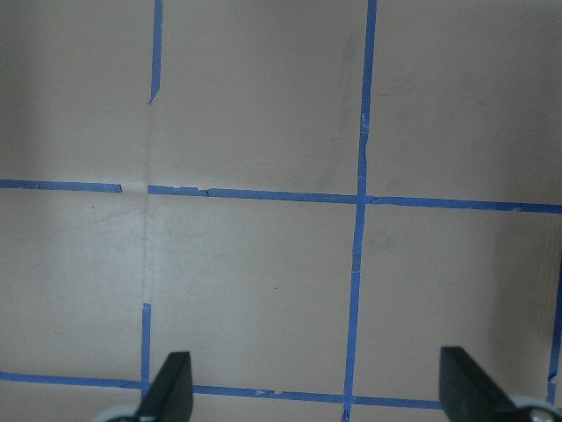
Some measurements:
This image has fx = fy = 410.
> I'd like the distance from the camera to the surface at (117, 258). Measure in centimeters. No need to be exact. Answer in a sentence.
The distance between the lens and the surface at (117, 258) is 49 centimetres.
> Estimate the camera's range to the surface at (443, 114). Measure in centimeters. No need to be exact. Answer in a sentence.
The camera is separated from the surface at (443, 114) by 46 centimetres.
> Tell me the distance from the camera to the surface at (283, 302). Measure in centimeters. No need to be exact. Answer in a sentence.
The image puts the surface at (283, 302) at a depth of 48 centimetres.
